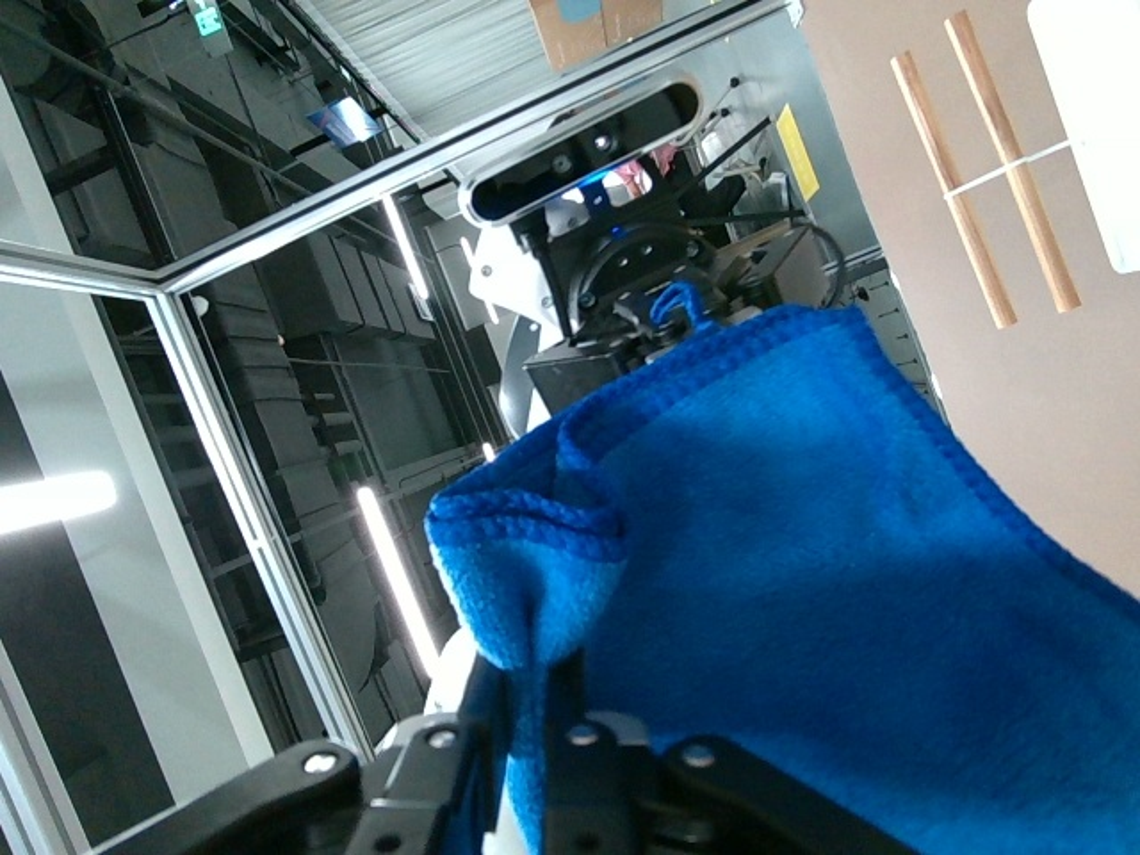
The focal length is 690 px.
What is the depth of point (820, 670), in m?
0.145
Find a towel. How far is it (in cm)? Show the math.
Pixel: (802, 590)
Endpoints: (444, 579), (1107, 579)
Apparent size = 1107 - 444 = 663 px
True size ≈ 14.3 cm
Depth = focal length * true size / apparent size = 690 * 14.3 / 663 = 14.9 cm
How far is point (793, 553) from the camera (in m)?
0.155
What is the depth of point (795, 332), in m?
0.167
